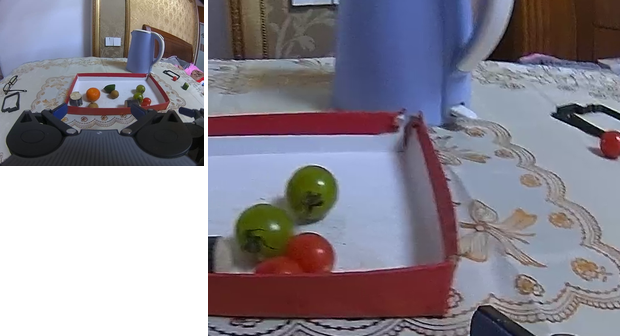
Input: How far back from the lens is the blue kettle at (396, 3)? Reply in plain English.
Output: Judging by eye, the blue kettle at (396, 3) is 0.398 m from the camera.
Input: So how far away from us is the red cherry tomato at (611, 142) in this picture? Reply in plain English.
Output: From where the picture was taken, the red cherry tomato at (611, 142) is about 0.416 m away.
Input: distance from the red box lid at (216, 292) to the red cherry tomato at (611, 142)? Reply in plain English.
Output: Going straight from the red box lid at (216, 292) to the red cherry tomato at (611, 142) covers 0.374 m.
